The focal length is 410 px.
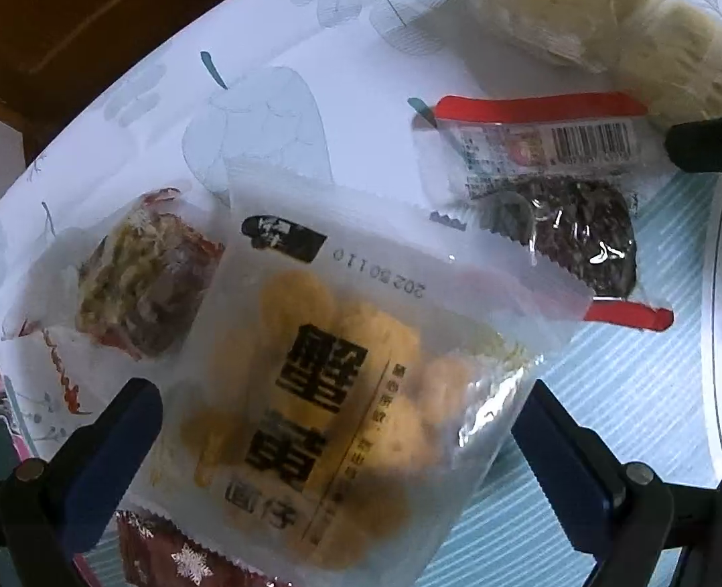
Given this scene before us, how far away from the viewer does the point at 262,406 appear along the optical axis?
93mm

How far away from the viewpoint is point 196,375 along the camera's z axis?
0.100m

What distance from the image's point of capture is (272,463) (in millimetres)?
91

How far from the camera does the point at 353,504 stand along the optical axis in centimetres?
9.0

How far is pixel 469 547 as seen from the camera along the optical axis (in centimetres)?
12.1

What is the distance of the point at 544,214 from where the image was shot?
0.381 feet

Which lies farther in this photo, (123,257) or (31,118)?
(31,118)

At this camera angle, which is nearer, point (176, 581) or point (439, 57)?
point (176, 581)

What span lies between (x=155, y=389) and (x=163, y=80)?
0.147 m

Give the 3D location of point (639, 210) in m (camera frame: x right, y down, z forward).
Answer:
(0.105, -0.029, 0.127)

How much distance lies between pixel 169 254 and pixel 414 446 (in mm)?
95

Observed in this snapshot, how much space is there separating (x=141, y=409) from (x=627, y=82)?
195mm

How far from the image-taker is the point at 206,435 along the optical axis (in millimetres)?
96

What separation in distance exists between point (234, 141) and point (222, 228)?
3.7cm

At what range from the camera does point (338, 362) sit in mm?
92

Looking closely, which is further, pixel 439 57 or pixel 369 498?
pixel 439 57

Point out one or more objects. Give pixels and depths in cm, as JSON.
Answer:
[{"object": "red-trimmed wrapper", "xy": [569, 187], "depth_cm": 11.6}, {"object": "shredded-topping cake packet", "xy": [140, 281], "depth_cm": 12.0}, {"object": "red snowflake packet", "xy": [214, 583], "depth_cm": 11.5}]

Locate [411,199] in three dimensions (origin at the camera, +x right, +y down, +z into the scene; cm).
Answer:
(1.8, -3.2, 13.8)
